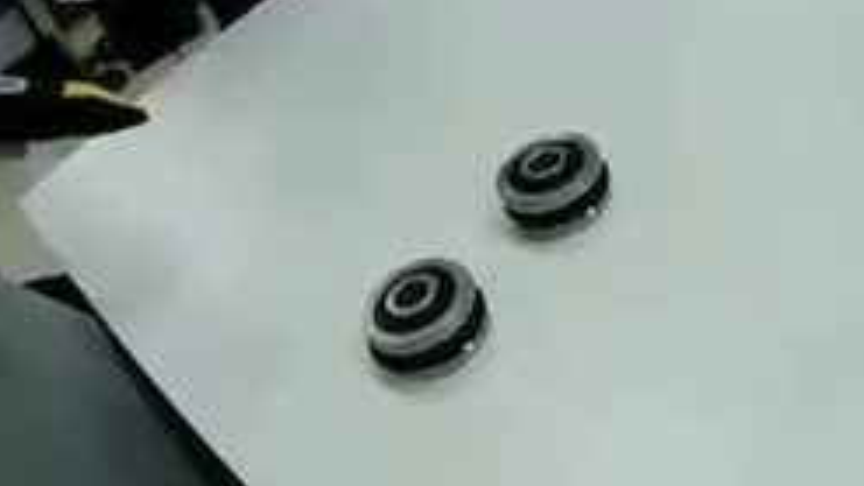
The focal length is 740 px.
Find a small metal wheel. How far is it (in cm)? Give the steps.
Location: (428, 309)
Edge pixels: (426, 260), (426, 375)
Size in pixels = 375 - 260 = 115 px
Physical size ≈ 4.1 cm
Distance = focal length · physical size / size in pixels = 740 · 4.1 / 115 = 26.4 cm
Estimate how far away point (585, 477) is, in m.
0.186
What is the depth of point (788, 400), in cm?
17.0
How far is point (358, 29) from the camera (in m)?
0.552
